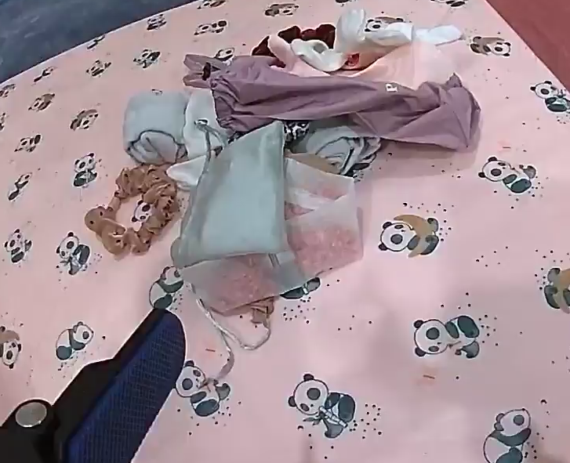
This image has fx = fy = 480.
the panda tablecloth at pixel (451, 441) z distance from camera = 20.7 cm
pixel (493, 345) z distance from camera = 22.6 cm
pixel (356, 416) z distance from camera = 22.7 cm
pixel (300, 139) z distance from camera = 29.1 cm
pixel (358, 175) z distance from camera = 31.0 cm
pixel (239, 273) z distance from camera = 26.0 cm
